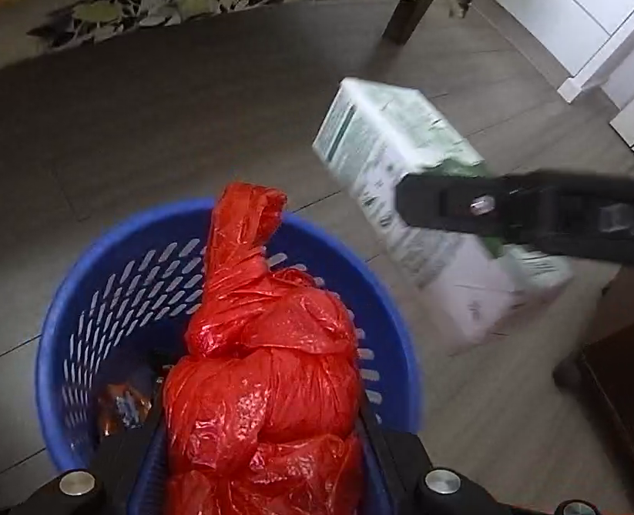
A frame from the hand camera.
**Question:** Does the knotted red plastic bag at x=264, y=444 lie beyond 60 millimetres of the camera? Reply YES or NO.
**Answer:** YES

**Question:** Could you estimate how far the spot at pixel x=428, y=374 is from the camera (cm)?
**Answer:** 65.6 centimetres

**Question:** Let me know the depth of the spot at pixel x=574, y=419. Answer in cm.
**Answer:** 73.3 centimetres

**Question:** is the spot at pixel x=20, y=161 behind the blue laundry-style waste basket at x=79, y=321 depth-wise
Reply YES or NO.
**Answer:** YES

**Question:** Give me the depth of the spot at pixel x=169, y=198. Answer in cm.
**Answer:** 62.4 centimetres

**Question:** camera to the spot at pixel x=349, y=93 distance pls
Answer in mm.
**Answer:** 192 millimetres

